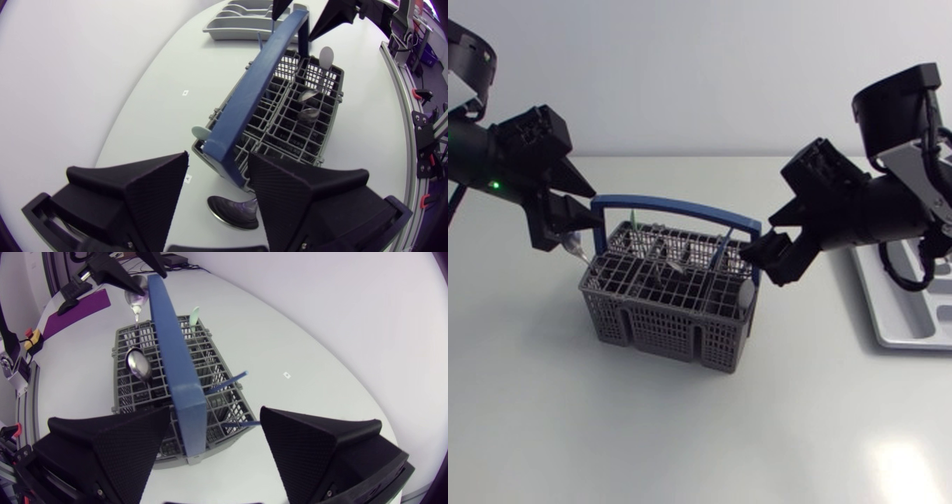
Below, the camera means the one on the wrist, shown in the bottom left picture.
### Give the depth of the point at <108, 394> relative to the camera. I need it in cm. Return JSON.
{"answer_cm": 27.6}

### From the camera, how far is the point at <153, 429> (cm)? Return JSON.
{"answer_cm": 8.2}

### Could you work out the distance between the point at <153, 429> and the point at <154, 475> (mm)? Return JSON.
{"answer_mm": 197}

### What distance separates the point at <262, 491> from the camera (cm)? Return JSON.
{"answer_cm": 22.3}

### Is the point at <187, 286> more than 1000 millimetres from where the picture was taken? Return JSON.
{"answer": false}

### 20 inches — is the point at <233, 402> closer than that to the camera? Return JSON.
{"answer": true}

